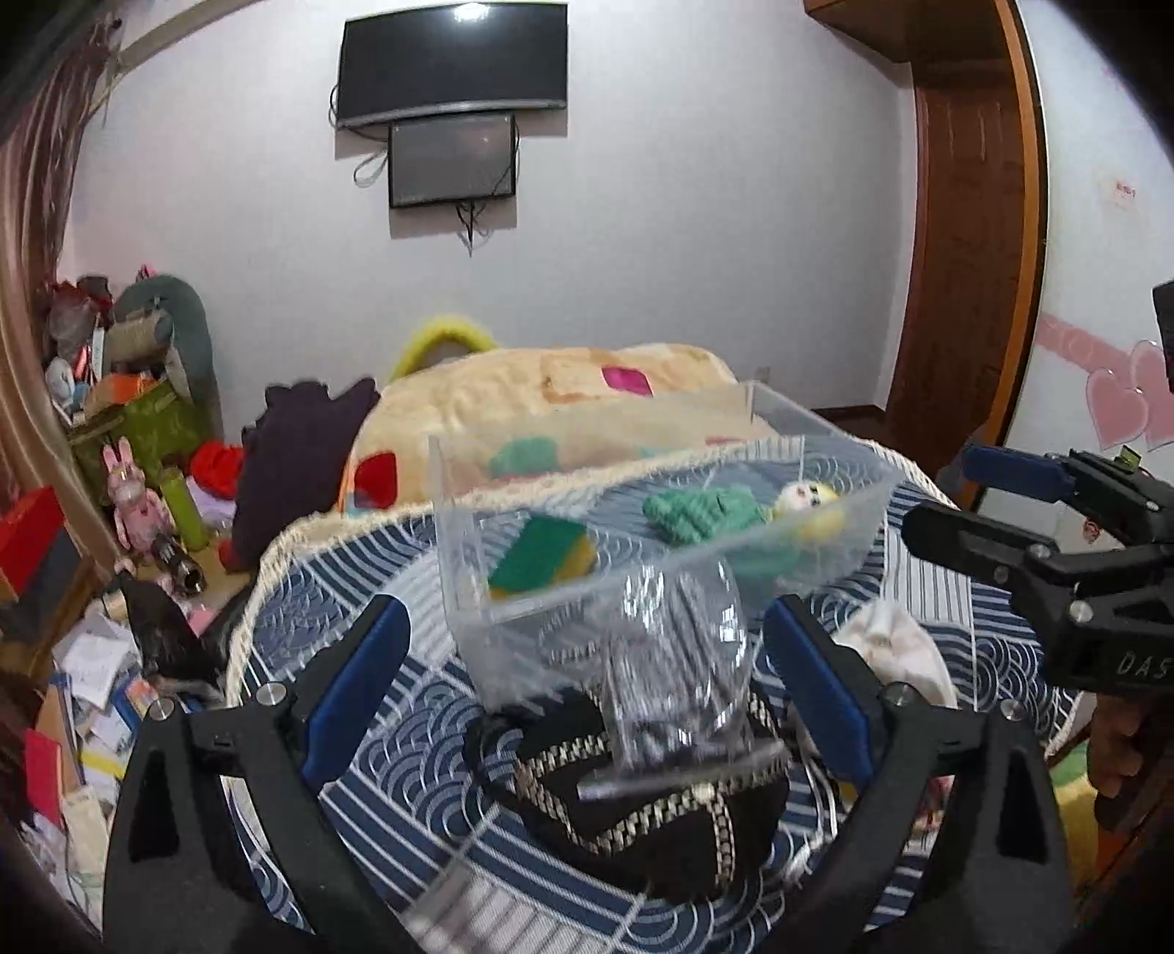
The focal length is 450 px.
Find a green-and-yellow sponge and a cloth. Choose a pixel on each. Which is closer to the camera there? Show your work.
Green-and-yellow sponge: pixel (552, 551), depth ≈ 24.5 cm
Cloth: pixel (303, 435), depth ≈ 61.8 cm
Compare the depths: 24.5 < 61.8
Answer: green-and-yellow sponge
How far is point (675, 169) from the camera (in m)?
1.313
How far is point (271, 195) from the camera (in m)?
0.989
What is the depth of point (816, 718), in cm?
7.5
